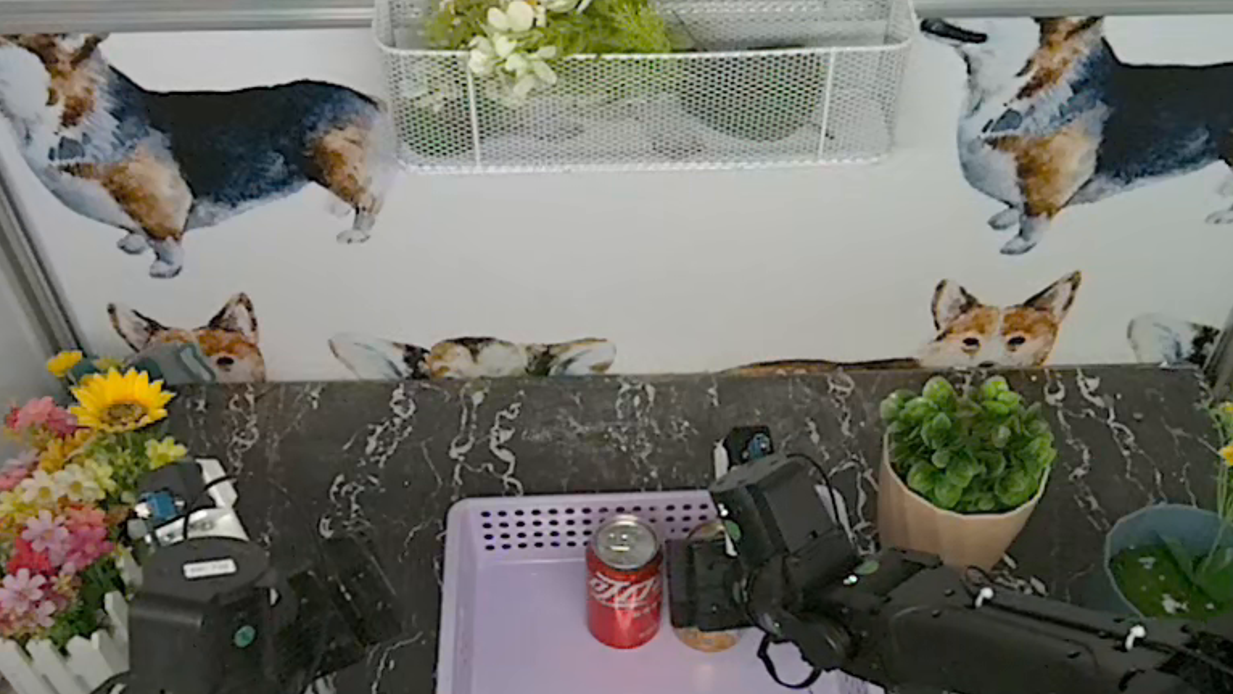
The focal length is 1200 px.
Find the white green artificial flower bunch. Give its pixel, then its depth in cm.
(506, 37), 81.1 cm
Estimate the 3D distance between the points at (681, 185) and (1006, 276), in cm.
34.6
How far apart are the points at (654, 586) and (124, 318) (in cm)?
62.7
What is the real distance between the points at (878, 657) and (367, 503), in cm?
59.7
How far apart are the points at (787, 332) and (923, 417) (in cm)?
28.4
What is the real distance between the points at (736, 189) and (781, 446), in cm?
25.4
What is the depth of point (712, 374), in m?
1.275
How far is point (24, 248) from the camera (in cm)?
110.3
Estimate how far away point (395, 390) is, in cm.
124.8
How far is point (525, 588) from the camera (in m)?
1.082
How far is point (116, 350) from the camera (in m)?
1.237
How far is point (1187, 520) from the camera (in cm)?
97.6
